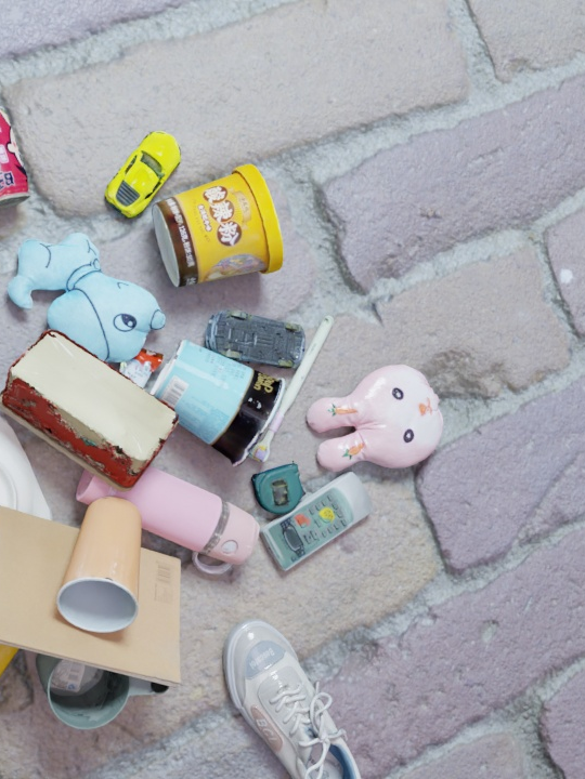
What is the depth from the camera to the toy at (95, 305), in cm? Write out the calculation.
Opposite edges: (22, 243), (141, 350)
Real span across the view ≈ 17.0 cm
Span in the image = √((141 − 22)² + (350 − 243)²) = 160 px
Focal length ≈ 990 px
Depth = focal length × real span ÷ span in the image = 990 × 17.0 ÷ 160 = 105.2 cm
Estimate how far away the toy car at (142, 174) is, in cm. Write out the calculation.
Opposite edges: (172, 136), (116, 210)
Real span across the view ≈ 10.1 cm
Span in the image = √((172 − 116)² + (210 − 136)²) = 93 px
Depth = focal length × real span ÷ span in the image = 990 × 10.1 ÷ 93 = 107.5 cm
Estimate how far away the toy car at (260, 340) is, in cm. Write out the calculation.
Opposite edges: (205, 329), (304, 351)
Real span across the view ≈ 11.3 cm
Span in the image = √((304 − 205)² + (351 − 329)²) = 101 px
Depth = focal length × real span ÷ span in the image = 990 × 11.3 ÷ 101 = 110.8 cm
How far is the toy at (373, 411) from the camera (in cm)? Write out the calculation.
Opposite edges: (306, 419), (443, 420)
Real span across the view ≈ 16.0 cm
Span in the image = √((443 − 306)² + (420 − 419)²) = 137 px
Depth = focal length × real span ÷ span in the image = 990 × 16.0 ÷ 137 = 115.6 cm
